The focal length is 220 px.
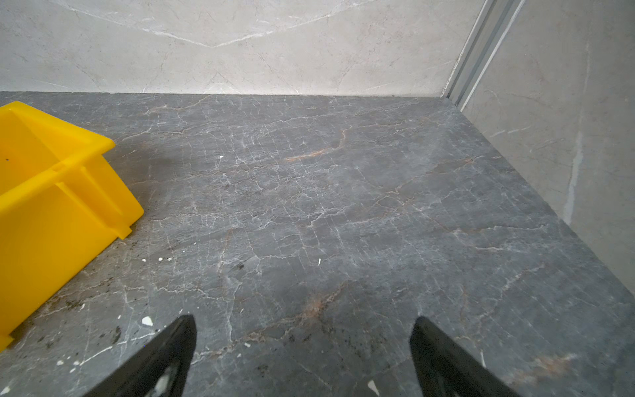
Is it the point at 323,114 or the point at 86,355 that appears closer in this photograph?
the point at 86,355

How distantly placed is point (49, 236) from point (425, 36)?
1.662 feet

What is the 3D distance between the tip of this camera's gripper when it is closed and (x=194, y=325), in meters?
0.05

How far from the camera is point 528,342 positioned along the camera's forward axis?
0.520ft

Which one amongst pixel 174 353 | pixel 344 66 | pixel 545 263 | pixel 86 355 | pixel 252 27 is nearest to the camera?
pixel 174 353

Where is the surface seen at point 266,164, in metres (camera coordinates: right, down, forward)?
(-0.049, -0.037, 0.270)

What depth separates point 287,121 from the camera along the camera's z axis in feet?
1.10

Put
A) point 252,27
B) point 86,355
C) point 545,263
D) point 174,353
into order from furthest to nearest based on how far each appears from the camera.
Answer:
point 252,27, point 545,263, point 86,355, point 174,353

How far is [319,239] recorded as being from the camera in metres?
0.21

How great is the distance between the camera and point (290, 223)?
21.6 centimetres

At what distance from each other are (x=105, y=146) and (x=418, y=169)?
0.997ft

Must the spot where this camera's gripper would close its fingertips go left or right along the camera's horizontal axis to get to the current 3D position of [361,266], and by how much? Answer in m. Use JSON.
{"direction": "right", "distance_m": 0.048}

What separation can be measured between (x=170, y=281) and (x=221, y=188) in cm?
9.8

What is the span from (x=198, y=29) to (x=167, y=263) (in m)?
0.33

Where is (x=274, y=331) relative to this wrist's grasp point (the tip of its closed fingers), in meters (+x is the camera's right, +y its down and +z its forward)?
(-0.022, 0.039, 0.063)

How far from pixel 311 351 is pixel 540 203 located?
284 mm

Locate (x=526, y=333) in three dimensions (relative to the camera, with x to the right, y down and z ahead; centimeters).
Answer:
(16.1, 9.3, 16.2)

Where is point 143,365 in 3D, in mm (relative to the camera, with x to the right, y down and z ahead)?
(-48, 47, 66)

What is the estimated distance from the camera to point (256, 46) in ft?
1.18

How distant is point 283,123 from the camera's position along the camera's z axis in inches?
12.93

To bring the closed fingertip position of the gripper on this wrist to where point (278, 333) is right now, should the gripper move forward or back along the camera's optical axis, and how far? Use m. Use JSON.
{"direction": "forward", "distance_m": 0.063}

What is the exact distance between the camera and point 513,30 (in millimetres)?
328

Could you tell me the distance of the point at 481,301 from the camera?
175 millimetres

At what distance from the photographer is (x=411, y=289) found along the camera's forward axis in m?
0.18

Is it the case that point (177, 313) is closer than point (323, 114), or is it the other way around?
point (177, 313)

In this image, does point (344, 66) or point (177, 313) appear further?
point (344, 66)

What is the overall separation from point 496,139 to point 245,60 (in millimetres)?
427
